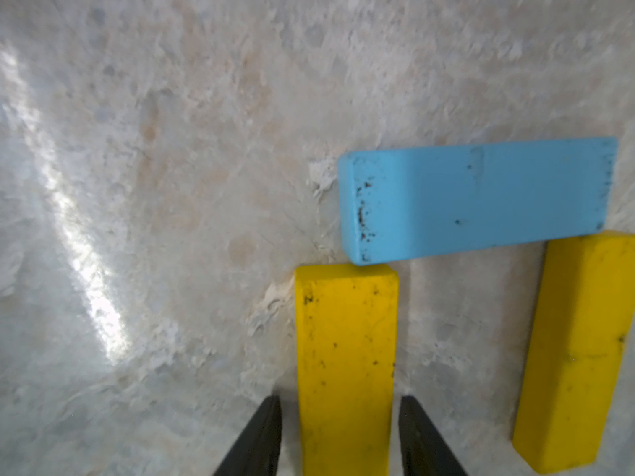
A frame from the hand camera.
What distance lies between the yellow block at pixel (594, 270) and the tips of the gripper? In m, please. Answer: 0.096 metres.
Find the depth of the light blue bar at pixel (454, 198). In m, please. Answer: 0.081 metres.
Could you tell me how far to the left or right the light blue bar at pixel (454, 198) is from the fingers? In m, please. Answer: Right: 0.031 metres.
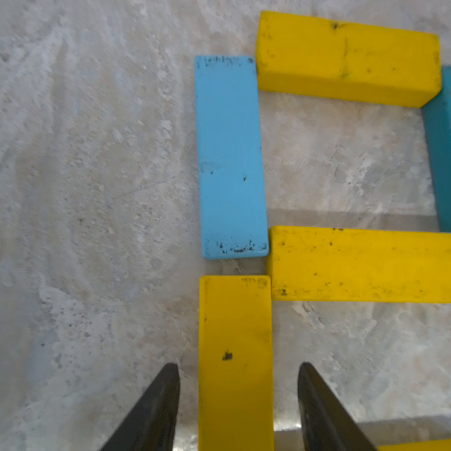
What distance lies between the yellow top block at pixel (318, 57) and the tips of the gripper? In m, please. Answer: 0.133 metres.
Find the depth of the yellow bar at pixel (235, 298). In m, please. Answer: 0.105 metres.
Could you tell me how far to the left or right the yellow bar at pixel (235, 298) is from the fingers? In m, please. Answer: Left: 0.002 metres.
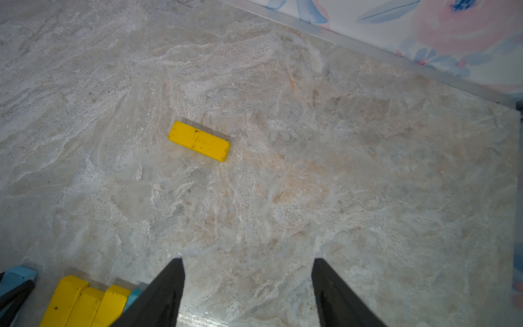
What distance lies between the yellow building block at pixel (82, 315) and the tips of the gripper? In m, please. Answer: 0.283 metres.
